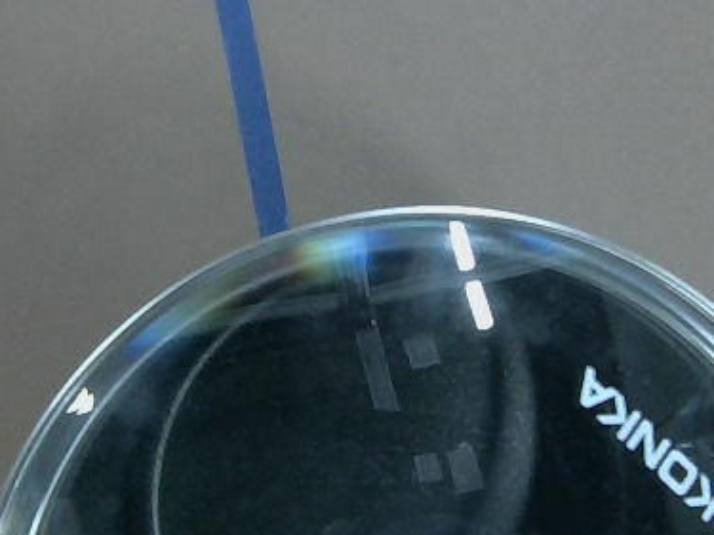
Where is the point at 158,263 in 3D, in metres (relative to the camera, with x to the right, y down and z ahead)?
(-0.060, -0.001, 0.297)

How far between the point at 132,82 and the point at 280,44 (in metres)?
0.047

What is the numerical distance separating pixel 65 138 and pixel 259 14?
0.070 meters

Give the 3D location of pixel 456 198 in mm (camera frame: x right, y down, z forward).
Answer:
(31, -22, 293)

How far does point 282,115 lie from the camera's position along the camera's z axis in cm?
29.4

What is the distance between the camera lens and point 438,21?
29.1cm

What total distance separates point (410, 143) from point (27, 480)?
0.470 feet

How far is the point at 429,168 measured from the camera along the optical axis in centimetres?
29.3

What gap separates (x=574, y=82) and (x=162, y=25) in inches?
5.07

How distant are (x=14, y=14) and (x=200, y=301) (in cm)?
12.2

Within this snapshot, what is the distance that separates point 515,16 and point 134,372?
0.156 metres

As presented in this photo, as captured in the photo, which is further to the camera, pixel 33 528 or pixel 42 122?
pixel 42 122

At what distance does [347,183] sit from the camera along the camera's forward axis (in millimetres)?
294

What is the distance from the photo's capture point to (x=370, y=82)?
0.292 meters

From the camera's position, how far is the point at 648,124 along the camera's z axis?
0.289 m

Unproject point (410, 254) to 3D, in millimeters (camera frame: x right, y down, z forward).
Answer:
(14, -3, 239)

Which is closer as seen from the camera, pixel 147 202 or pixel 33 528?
pixel 33 528

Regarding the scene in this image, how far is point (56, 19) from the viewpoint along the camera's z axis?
295 mm

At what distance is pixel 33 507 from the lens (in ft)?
0.774

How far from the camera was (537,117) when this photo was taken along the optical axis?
29.1cm

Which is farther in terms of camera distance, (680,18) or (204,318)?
(680,18)
